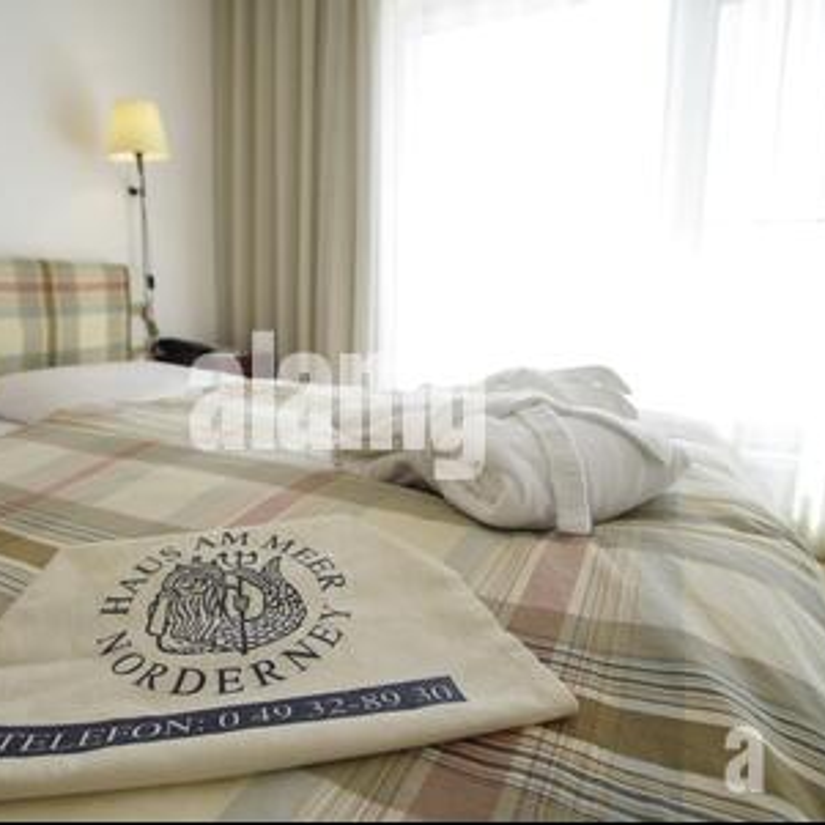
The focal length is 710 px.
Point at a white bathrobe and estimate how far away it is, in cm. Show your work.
Pixel: (530, 450)
Edge pixels: (338, 450), (683, 453)
Size in pixels = √((683 - 338)² + (453 - 450)²) = 345 px
Real size ≈ 33.8 cm
Depth = focal length · real size / size in pixels = 710 · 33.8 / 345 = 69.6 cm
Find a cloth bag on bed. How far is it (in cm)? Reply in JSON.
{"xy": [209, 672], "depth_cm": 44.1}
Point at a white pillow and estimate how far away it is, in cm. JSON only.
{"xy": [86, 387], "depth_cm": 129.9}
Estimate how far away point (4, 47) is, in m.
1.495
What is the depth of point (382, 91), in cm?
187.3
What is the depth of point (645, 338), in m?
1.660
